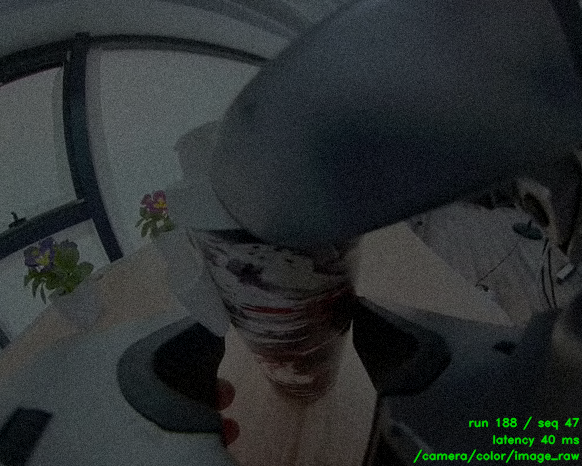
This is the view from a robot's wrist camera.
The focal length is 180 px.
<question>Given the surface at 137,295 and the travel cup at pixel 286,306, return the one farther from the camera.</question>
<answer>The surface at 137,295</answer>
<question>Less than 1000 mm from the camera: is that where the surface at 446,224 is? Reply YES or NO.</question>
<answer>NO</answer>
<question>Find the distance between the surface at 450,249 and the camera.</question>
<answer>1484 mm</answer>
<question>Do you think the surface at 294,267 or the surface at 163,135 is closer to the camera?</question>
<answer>The surface at 294,267</answer>
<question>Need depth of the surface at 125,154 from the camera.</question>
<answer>668 mm</answer>
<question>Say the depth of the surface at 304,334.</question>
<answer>82 mm</answer>
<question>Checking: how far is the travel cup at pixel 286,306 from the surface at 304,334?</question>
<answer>25 mm</answer>
